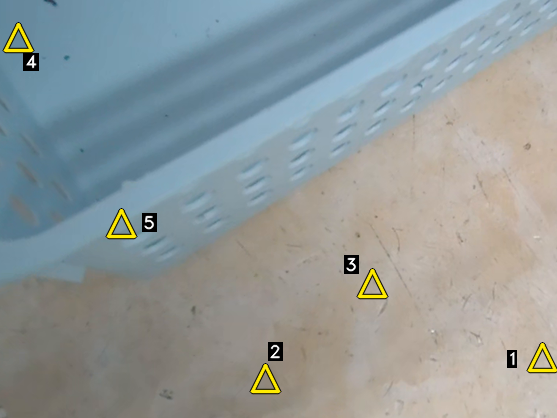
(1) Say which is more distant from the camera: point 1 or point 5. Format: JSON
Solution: {"estimate": "point 1"}
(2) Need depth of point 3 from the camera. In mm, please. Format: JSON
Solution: {"estimate_mm": 174}
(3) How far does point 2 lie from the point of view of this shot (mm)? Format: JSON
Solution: {"estimate_mm": 169}
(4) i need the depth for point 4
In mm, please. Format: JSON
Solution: {"estimate_mm": 191}
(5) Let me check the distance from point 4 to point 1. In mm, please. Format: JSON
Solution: {"estimate_mm": 206}
